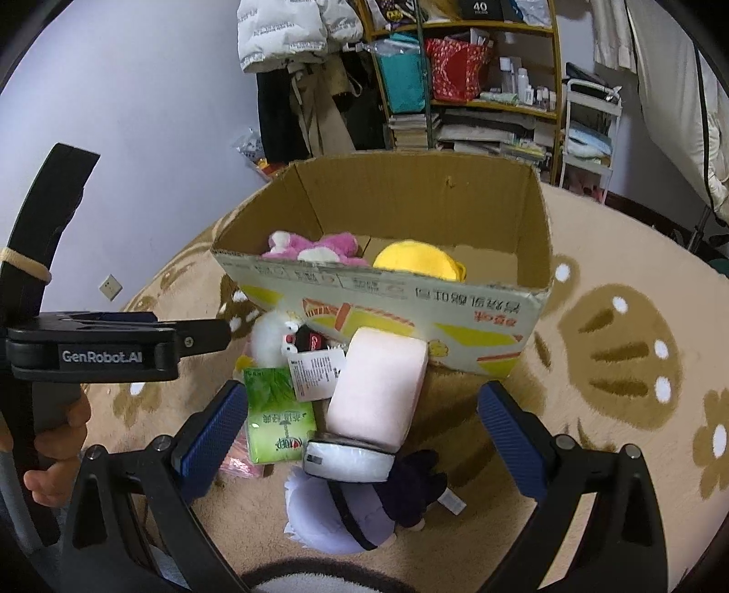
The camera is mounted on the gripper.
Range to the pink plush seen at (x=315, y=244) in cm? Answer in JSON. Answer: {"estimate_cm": 27}
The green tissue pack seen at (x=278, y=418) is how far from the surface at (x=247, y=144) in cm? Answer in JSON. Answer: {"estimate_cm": 124}
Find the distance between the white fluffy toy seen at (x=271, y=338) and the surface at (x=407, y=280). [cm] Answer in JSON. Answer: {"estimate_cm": 13}
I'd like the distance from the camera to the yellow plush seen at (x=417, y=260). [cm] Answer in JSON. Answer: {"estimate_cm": 23}
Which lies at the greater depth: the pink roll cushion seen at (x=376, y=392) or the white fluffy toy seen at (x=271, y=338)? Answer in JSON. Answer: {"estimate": "white fluffy toy"}
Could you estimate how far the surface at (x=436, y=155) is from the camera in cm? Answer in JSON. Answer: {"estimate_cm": 22}
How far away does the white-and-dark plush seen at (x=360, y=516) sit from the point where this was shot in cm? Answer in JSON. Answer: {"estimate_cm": 13}
